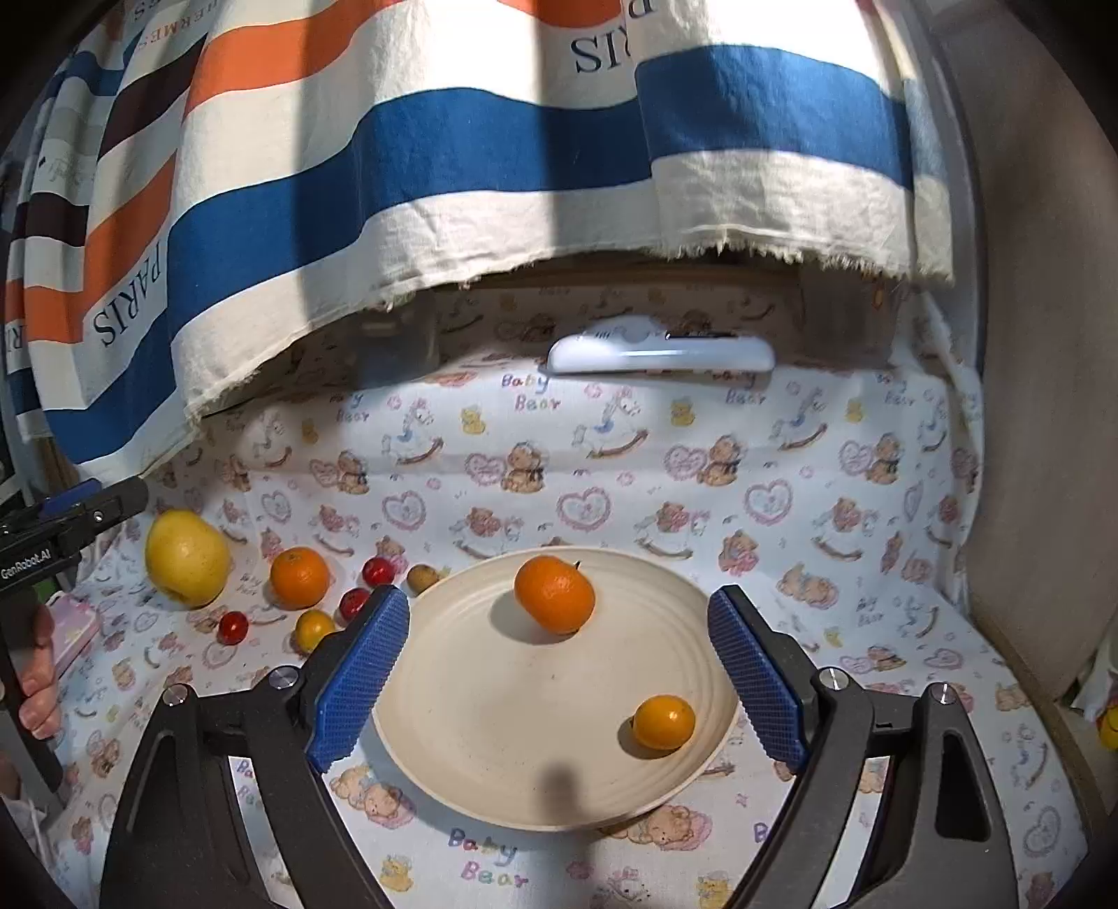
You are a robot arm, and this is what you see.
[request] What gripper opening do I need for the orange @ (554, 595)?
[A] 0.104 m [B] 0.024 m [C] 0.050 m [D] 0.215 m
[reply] C
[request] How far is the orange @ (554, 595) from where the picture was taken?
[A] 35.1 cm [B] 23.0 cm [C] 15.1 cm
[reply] B
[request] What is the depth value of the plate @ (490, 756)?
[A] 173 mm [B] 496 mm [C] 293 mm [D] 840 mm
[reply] A
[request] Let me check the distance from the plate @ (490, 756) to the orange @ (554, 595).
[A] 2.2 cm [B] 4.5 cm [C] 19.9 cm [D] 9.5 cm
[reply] D
